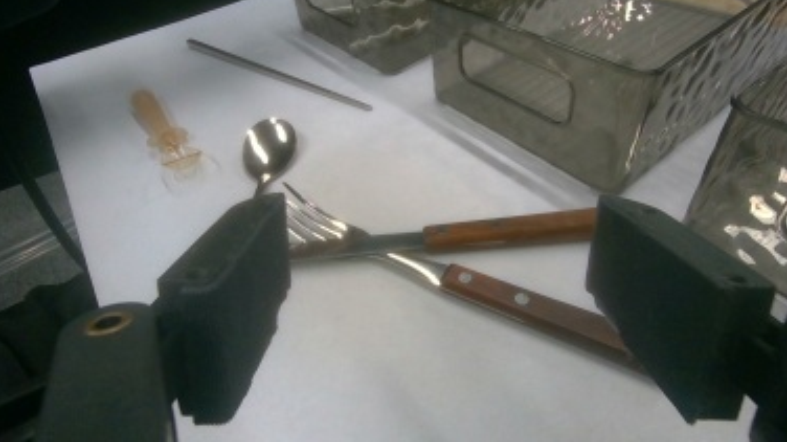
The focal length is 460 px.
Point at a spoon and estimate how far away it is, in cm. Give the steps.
Pixel: (268, 143)
Edges: (247, 168), (290, 125)
Size in the image = sqrt((290 - 247)**2 + (168 - 125)**2) = 61 px
True size ~ 4.1 cm
Distance from the camera = focal length * true size / size in the image = 460 * 4.1 / 61 = 30.9 cm
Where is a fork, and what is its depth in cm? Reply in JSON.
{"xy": [541, 311], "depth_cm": 19.2}
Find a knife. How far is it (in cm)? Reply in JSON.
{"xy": [566, 227], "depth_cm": 22.4}
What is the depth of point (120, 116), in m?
0.368
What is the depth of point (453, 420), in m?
0.174
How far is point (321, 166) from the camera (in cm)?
29.5
